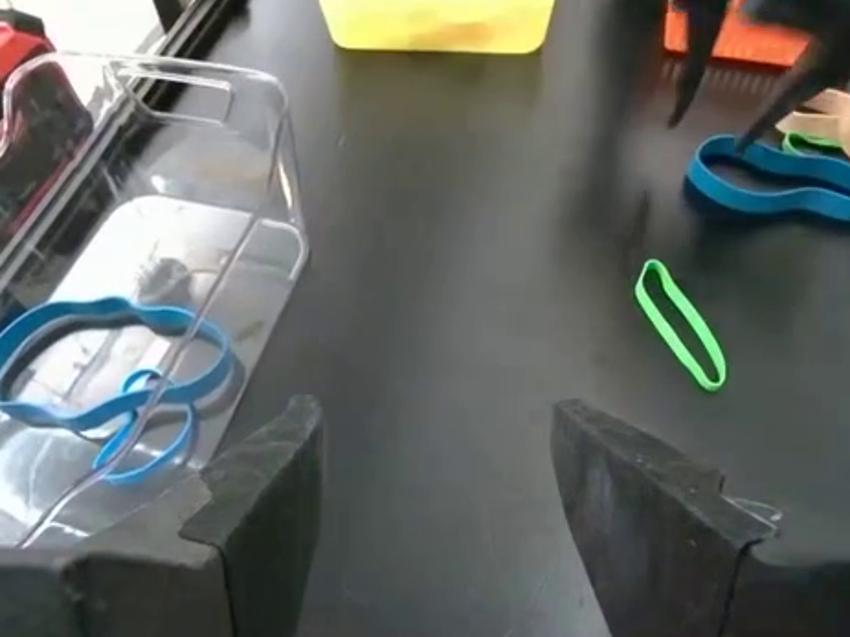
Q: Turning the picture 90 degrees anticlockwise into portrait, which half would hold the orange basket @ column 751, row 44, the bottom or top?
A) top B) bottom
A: A
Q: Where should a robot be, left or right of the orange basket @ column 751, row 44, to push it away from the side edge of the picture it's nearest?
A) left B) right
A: B
